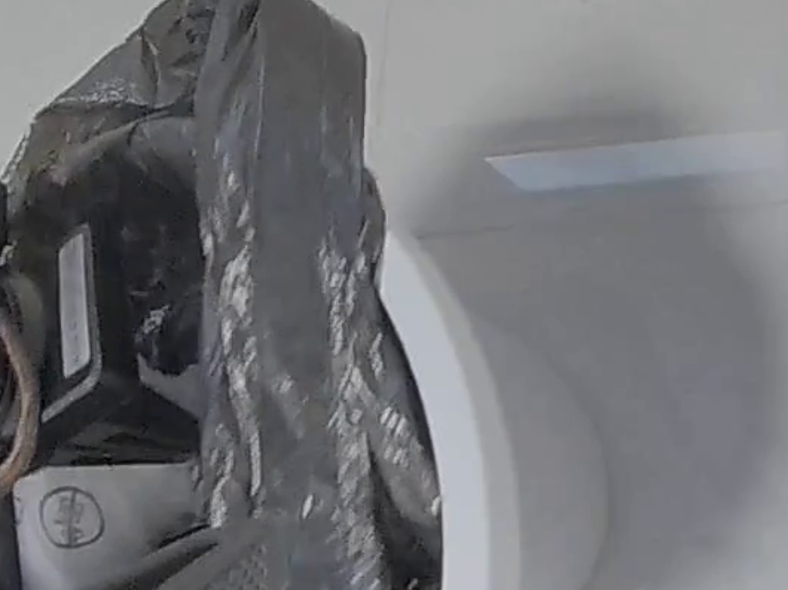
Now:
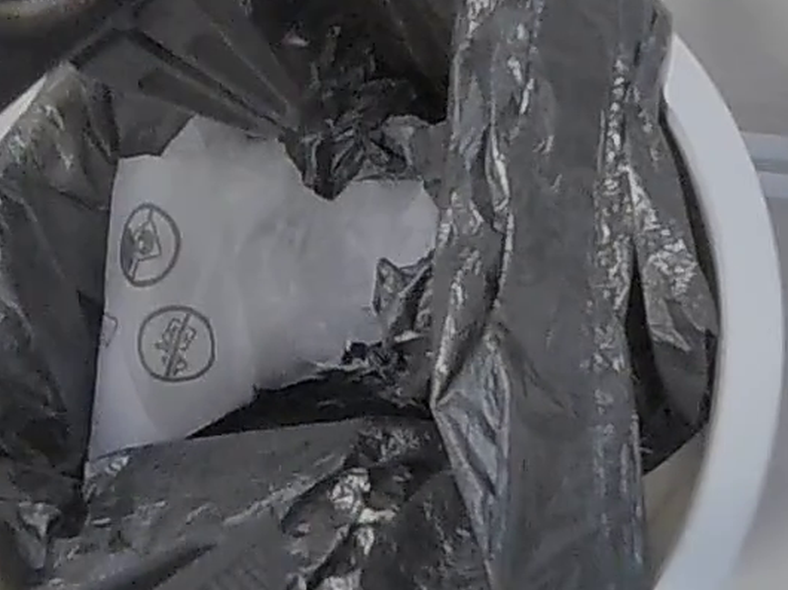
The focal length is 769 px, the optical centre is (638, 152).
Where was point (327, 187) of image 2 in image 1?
[172, 365]
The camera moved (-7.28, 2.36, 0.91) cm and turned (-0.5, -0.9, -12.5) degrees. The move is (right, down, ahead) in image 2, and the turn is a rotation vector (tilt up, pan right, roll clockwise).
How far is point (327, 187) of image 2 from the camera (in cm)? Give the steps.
In image 1: (172, 365)
Lens distortion: too large to triangulate
Estimated depth ≈ 23.3 cm
